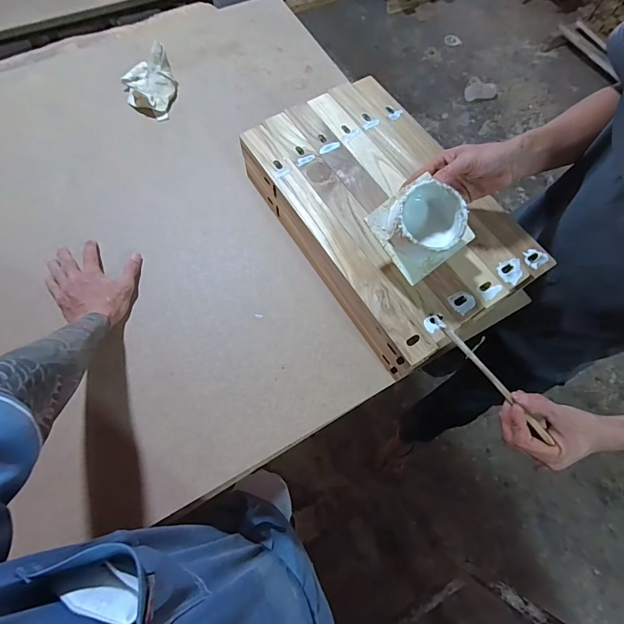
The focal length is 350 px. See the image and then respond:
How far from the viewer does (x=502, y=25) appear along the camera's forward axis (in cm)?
212.5

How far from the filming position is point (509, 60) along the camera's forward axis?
2.18 meters

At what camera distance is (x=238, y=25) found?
79.5cm

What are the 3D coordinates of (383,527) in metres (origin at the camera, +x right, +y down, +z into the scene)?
(0.258, 0.773, 1.262)

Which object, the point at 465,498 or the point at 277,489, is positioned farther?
the point at 465,498

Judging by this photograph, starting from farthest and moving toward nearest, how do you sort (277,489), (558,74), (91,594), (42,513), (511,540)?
(558,74) → (511,540) → (277,489) → (42,513) → (91,594)

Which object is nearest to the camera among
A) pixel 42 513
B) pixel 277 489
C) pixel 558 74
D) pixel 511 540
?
pixel 42 513

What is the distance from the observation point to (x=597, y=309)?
52.3 centimetres

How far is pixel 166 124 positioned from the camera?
2.251 feet

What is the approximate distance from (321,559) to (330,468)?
0.29 m

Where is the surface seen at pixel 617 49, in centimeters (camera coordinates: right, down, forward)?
(39.6, -34.1, 45.6)

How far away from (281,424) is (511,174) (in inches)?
18.12

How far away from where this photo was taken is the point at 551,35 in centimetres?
201.2

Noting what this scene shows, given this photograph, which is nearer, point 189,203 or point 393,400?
point 189,203

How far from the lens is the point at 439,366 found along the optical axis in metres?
1.28

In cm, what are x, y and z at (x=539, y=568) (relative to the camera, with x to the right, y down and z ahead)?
(78.6, 88.6, 121.4)

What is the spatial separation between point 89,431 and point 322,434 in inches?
37.28

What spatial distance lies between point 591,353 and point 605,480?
1.08 m

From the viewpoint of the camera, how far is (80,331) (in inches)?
16.70

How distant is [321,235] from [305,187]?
0.09 metres

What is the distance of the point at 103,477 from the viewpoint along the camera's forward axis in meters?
0.47

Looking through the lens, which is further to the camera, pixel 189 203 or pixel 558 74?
pixel 558 74

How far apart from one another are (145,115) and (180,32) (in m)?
0.26
